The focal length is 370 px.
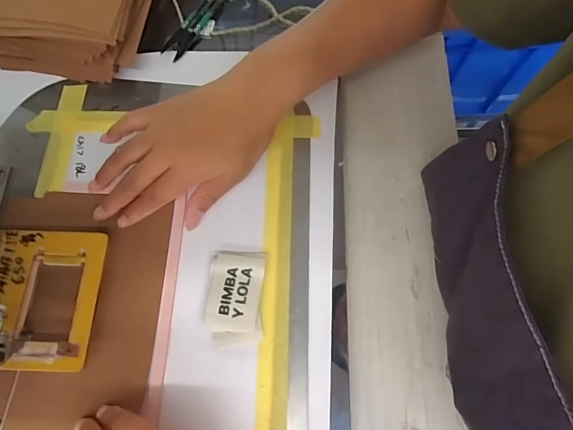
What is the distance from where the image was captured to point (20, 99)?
1.233 ft

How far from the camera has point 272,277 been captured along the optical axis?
0.303m

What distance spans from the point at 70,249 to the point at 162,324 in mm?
97

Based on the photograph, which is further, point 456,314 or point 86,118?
point 86,118

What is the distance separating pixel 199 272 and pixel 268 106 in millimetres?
149

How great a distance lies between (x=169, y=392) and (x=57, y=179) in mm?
217

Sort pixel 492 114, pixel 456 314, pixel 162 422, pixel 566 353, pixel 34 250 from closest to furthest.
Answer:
pixel 566 353 < pixel 456 314 < pixel 162 422 < pixel 34 250 < pixel 492 114

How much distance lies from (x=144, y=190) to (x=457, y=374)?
0.265 m

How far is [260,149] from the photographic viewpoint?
30.9 centimetres

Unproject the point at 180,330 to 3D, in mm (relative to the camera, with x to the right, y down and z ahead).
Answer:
(-85, 93, 300)

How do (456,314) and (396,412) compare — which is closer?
(456,314)

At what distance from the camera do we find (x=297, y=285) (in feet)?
0.992

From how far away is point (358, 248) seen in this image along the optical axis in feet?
1.082

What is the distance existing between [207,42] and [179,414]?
34.5 cm

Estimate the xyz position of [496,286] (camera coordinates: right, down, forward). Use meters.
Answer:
(0.111, 0.038, 0.195)

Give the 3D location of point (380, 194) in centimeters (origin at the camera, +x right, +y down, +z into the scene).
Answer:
(8.9, -1.9, 34.6)

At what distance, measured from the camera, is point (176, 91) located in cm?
37.0

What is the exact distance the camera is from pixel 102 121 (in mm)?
359

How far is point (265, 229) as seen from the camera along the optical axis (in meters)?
0.320

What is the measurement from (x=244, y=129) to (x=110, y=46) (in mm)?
165

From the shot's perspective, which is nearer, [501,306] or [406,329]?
[501,306]

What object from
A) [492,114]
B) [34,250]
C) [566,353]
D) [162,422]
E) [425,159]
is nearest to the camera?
[566,353]

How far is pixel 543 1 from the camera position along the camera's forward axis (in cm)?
24.7
